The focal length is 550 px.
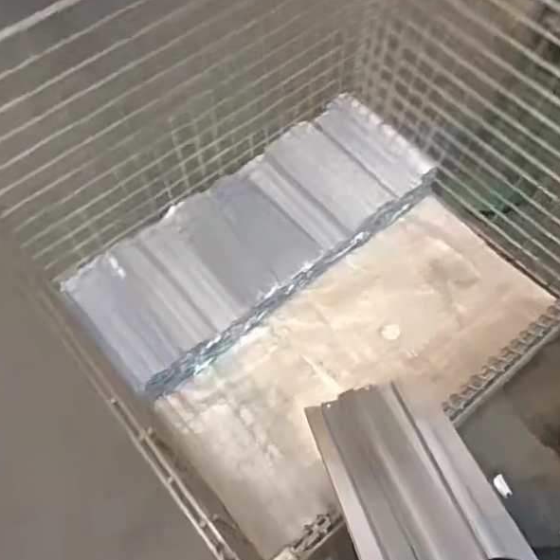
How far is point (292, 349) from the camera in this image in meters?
1.295

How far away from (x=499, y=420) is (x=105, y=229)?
104.5cm

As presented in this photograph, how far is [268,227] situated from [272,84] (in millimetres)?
334

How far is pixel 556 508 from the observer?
1241 millimetres

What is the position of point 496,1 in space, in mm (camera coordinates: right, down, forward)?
(407, -515, 1084)

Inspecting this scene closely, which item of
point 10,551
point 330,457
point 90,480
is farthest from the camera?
point 90,480

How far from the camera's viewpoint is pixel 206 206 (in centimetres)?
138.4

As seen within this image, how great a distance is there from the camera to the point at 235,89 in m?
1.224

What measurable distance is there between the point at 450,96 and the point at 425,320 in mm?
524

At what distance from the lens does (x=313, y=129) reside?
1.438 metres

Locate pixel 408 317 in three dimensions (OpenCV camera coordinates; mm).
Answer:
(321, 103, 1373)

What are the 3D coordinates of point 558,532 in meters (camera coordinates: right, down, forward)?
(0.633, 0.581, 1.207)

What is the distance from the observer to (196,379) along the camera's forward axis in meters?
1.280

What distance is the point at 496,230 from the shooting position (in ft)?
4.584

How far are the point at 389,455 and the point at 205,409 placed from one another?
766mm

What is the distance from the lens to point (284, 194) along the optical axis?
1429 mm

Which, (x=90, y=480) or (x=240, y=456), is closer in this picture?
(x=240, y=456)

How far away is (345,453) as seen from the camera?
552mm

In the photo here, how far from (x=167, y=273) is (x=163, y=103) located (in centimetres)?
36.8

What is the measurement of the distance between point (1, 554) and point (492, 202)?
138.0 centimetres

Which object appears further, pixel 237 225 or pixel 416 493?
pixel 237 225

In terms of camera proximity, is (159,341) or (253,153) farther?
(253,153)

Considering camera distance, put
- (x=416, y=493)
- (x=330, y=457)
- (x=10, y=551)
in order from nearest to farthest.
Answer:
(x=416, y=493), (x=330, y=457), (x=10, y=551)
